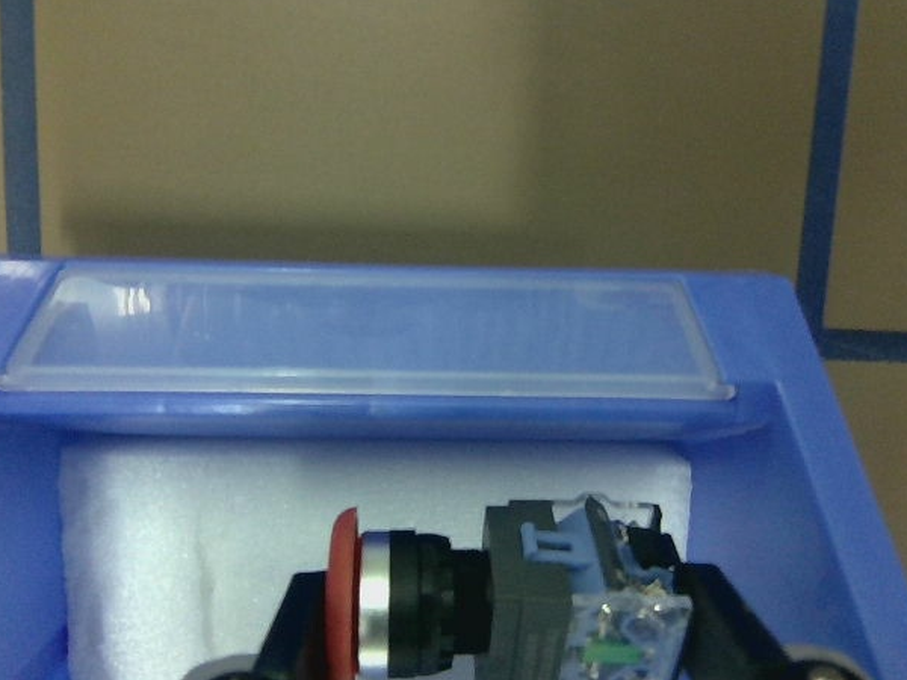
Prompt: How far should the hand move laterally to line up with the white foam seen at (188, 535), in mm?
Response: 85 mm to the left

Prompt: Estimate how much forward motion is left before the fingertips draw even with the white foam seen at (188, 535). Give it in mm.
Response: 37 mm

